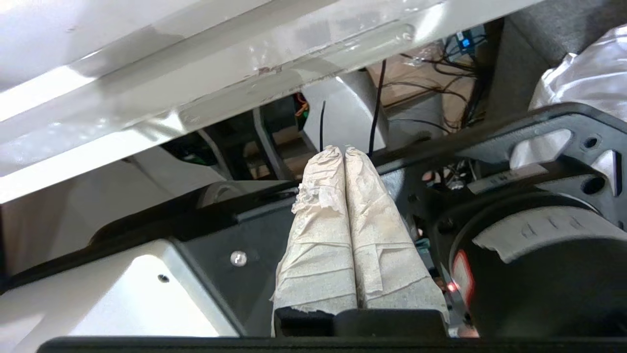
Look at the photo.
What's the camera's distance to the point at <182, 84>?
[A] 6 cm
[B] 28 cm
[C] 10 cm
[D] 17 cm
D

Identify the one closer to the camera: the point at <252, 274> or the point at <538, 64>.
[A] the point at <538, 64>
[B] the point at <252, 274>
B

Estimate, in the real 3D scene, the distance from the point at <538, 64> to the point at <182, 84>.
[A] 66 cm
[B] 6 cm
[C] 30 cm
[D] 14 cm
A

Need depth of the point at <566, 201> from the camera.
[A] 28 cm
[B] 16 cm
B

